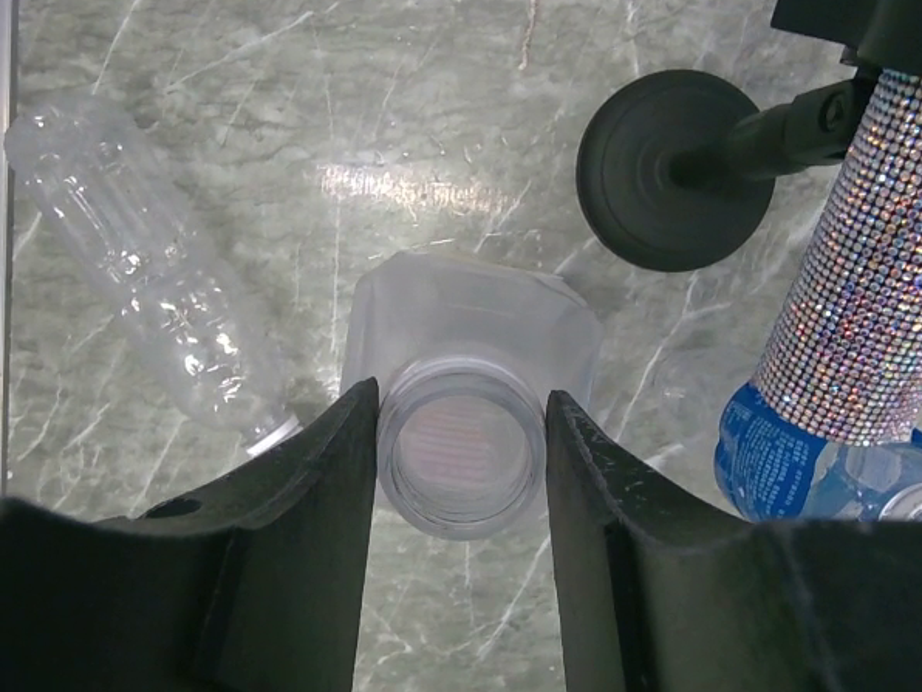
lateral offset of the bottle near [95, 177] from the gripper fingers in cm? Format: JSON Positive means right.
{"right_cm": -22.4}
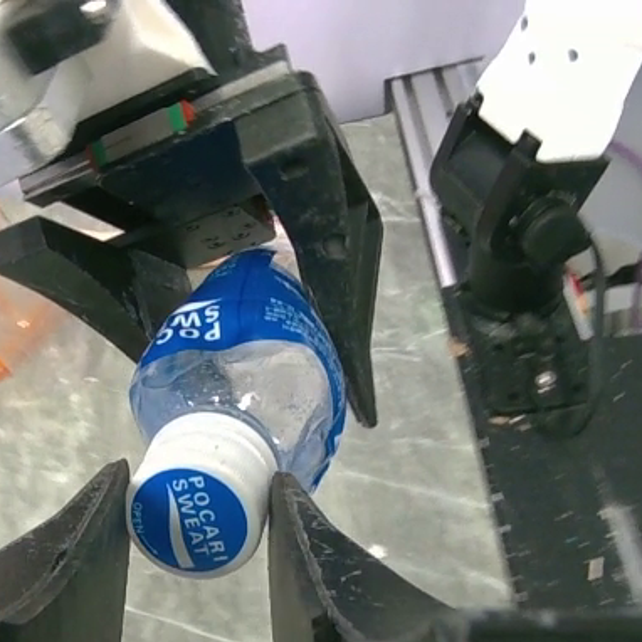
lateral offset of the bottle near [239, 387] from the gripper fingers in cm? Format: JSON Positive means right.
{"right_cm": 0.8}
